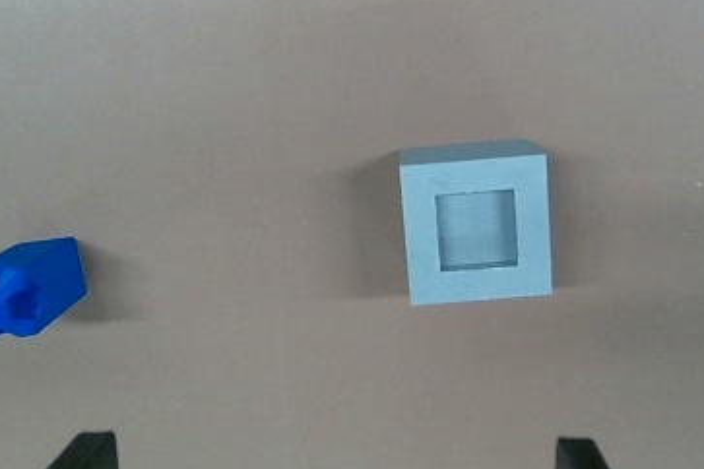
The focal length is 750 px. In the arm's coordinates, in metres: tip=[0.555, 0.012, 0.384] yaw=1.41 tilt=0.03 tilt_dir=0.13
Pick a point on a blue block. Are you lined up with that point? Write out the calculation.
Blue block: pixel (22, 287)
Where the gripper would land: (381, 169)
Error right in the image ≈ -0.227 m
Error up in the image ≈ -0.059 m
Image right, in the arm's axes = (cos(yaw), sin(yaw)) = (cos(1.41), sin(1.41)) = (0.160, 0.987)
Image up, in the arm's axes = (-sin(yaw), cos(yaw)) = (-0.987, 0.160)
Move = error right * image right + error up * image up = -0.227 * (0.160, 0.987) + (-0.059) * (-0.987, 0.160) = (0.022, -0.233) m
Goal = tip + move = (0.555, 0.012) + (0.022, -0.233) = (0.577, -0.221) m
Length of the move = sqrt(0.022^2 + (-0.233)^2) = 0.234 m
Lined up (within 0.02 m)? 0.234 >= 0.02, so no
